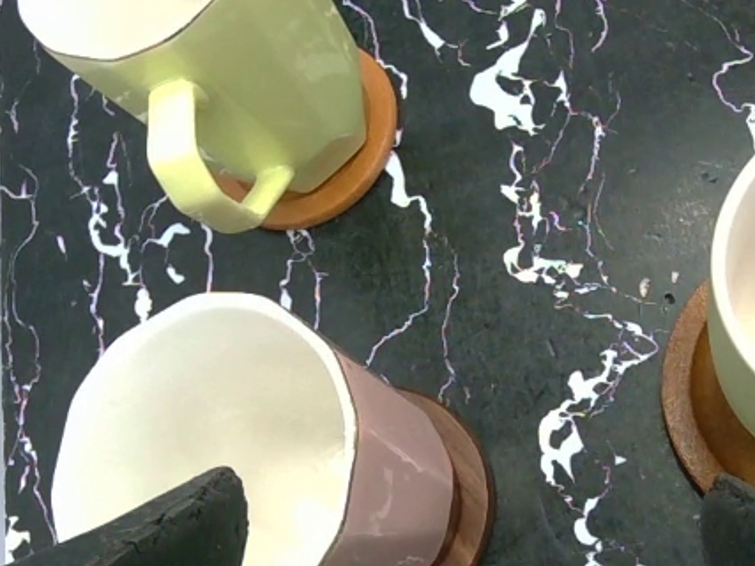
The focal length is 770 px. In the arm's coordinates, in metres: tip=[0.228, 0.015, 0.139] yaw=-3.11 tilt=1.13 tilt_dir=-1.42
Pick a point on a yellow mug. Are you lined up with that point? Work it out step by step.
Yellow mug: pixel (213, 45)
Spot straight below the gripper: (563, 525)
Offset right in the picture ≈ -0.085 m
Offset up in the picture ≈ 0.134 m
Picture right, in the arm's axes = (cos(yaw), sin(yaw)) = (cos(-3.11), sin(-3.11)) = (-1.000, -0.032)
Picture up, in the arm's axes = (-sin(yaw), cos(yaw)) = (0.032, -1.000)
Move = offset right × picture right + offset up × picture up = -0.085 × (-1.000, -0.032) + 0.134 × (0.032, -1.000) = (0.089, -0.131) m
Target = tip + move = (0.228, 0.015) + (0.089, -0.131) = (0.317, -0.116) m
Length of the move = √(0.089² + (-0.131)²) = 0.158 m
Lined up (within 0.02 m)? 0.158 ≥ 0.02, so no
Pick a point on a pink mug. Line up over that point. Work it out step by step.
Pink mug: pixel (223, 386)
Spot straight below the gripper: (563, 525)
Offset right in the picture ≈ -0.079 m
Offset up in the picture ≈ 0.034 m
Picture right, in the arm's axes = (cos(yaw), sin(yaw)) = (cos(-3.11), sin(-3.11)) = (-1.000, -0.032)
Picture up, in the arm's axes = (-sin(yaw), cos(yaw)) = (0.032, -1.000)
Move = offset right × picture right + offset up × picture up = -0.079 × (-1.000, -0.032) + 0.034 × (0.032, -1.000) = (0.080, -0.031) m
Target = tip + move = (0.228, 0.015) + (0.080, -0.031) = (0.308, -0.016) m
Length of the move = √(0.080² + (-0.031)²) = 0.086 m
Lined up already (within 0.02 m)? 0.086 ≥ 0.02, so no
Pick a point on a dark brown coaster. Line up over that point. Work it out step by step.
Dark brown coaster: pixel (301, 209)
Spot straight below the gripper: (563, 525)
Offset right in the picture ≈ -0.107 m
Offset up in the picture ≈ 0.132 m
Picture right, in the arm's axes = (cos(yaw), sin(yaw)) = (cos(-3.11), sin(-3.11)) = (-1.000, -0.032)
Picture up, in the arm's axes = (-sin(yaw), cos(yaw)) = (0.032, -1.000)
Move = offset right × picture right + offset up × picture up = -0.107 × (-1.000, -0.032) + 0.132 × (0.032, -1.000) = (0.111, -0.129) m
Target = tip + move = (0.228, 0.015) + (0.111, -0.129) = (0.339, -0.114) m
Length of the move = √(0.111² + (-0.129)²) = 0.170 m
Lined up already (within 0.02 m)? 0.170 ≥ 0.02, so no
